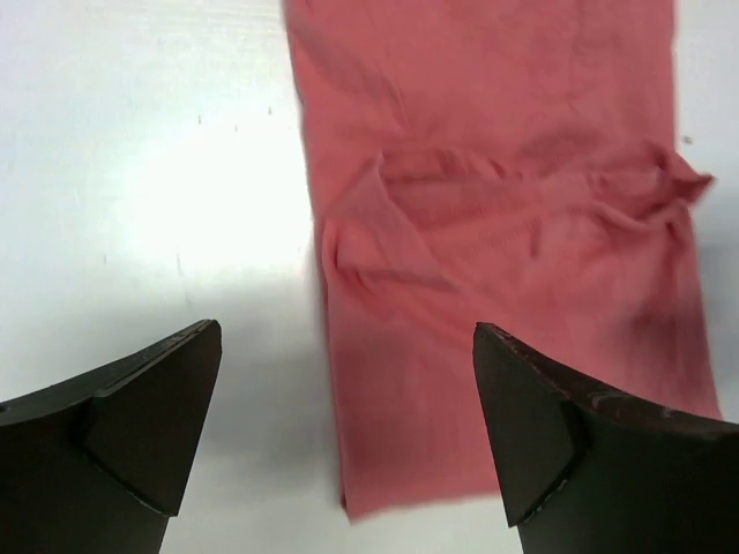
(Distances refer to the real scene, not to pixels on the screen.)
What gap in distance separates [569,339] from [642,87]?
0.18 m

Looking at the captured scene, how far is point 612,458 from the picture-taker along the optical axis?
65 mm

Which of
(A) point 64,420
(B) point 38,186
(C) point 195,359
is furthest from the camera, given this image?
(B) point 38,186

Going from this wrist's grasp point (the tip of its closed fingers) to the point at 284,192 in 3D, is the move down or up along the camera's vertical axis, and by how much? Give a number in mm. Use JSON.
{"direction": "up", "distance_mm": 65}

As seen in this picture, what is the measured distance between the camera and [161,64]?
228 millimetres

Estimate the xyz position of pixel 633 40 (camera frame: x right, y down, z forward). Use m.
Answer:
(0.177, -0.159, 0.295)

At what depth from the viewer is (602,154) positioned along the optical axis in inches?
11.34

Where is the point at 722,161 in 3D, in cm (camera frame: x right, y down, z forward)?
(25.8, -8.7, 32.2)

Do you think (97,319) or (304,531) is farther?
(304,531)

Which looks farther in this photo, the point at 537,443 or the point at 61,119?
the point at 61,119

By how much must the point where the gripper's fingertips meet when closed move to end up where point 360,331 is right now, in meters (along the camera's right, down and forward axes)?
(0.002, 0.010, 0.089)

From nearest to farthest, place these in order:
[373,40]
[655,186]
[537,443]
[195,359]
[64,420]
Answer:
[64,420] < [537,443] < [195,359] < [373,40] < [655,186]

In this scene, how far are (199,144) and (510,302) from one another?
19.5cm

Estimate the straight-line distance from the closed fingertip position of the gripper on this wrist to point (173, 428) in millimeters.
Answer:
61

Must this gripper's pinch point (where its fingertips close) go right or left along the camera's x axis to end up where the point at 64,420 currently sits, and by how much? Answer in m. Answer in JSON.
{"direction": "left", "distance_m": 0.044}

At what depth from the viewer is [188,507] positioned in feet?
0.78

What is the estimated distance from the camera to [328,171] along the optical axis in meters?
0.25

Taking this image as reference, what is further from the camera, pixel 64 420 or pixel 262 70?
pixel 262 70

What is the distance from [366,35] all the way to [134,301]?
7.56 inches

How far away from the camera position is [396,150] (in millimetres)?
253

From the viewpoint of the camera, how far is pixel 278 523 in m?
0.25

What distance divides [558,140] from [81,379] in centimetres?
28.2

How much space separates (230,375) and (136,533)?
0.15 m

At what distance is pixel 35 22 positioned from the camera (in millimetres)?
214

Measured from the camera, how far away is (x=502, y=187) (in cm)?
26.7

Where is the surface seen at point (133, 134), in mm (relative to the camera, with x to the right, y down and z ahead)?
(-120, -75, 226)

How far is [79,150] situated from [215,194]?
6.9 centimetres
